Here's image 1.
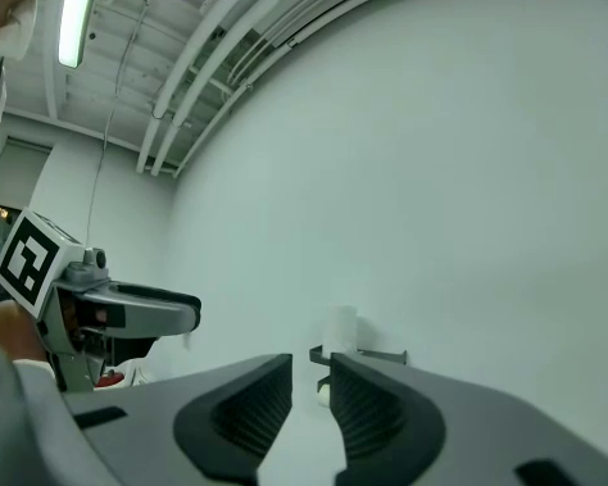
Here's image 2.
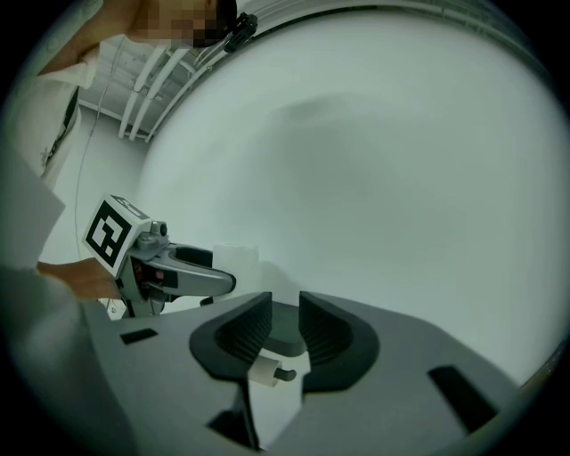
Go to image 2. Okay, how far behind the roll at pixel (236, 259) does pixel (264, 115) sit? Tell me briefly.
It's 11.9 cm farther away.

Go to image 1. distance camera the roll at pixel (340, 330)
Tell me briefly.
About 31.2 cm.

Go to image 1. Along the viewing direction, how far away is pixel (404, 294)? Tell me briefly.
32.6 cm.

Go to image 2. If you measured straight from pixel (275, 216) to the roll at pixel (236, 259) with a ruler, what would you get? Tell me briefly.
About 10.2 cm.

